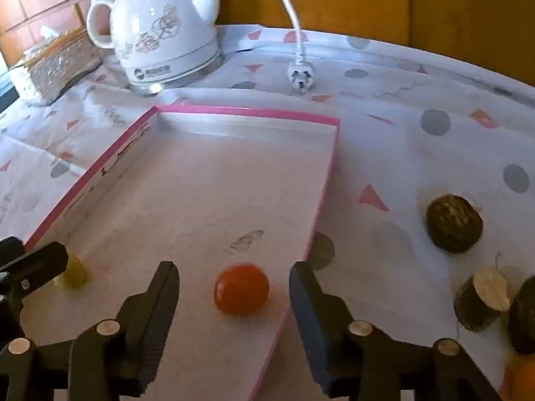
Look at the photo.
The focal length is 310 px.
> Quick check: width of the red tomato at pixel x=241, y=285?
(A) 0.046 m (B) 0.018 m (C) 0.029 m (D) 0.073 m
C
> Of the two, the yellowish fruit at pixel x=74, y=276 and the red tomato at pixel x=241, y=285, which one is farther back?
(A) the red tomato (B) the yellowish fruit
B
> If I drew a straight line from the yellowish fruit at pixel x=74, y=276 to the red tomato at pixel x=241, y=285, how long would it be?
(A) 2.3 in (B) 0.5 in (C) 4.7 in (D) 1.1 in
C
